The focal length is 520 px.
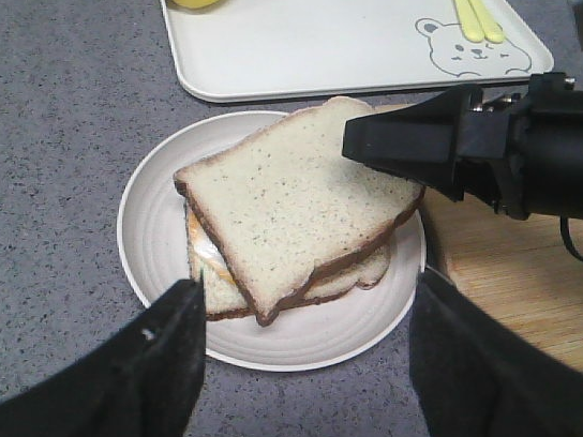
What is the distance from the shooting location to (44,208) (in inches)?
13.82

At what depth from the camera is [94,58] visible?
439mm

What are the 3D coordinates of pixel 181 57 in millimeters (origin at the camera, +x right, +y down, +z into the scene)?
(-95, -139, 449)

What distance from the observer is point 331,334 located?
0.324 meters

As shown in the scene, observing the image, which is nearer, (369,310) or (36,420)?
(36,420)

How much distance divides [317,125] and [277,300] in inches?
4.84

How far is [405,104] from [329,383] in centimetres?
26.2

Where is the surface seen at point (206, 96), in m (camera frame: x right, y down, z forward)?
(-0.068, -0.097, 0.415)

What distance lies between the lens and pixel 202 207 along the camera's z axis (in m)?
0.317

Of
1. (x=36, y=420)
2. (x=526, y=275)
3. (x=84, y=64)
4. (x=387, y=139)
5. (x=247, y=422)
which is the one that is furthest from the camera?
(x=84, y=64)

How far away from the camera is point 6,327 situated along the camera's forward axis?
0.304 metres

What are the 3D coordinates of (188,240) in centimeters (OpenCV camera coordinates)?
(-6.5, 1.4, 33.2)

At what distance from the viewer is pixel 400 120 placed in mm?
255

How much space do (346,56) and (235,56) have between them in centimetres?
10.6

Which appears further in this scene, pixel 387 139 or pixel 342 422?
pixel 342 422

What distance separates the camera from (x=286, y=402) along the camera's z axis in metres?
0.304

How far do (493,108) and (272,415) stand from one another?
0.651 feet

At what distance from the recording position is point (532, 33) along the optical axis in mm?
540

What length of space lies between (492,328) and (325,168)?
0.817 feet

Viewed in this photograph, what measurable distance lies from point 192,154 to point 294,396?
0.589 feet

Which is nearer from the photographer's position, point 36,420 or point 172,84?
point 36,420

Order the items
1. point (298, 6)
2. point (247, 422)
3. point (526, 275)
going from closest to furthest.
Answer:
point (247, 422) < point (526, 275) < point (298, 6)

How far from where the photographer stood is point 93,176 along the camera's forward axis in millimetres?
371
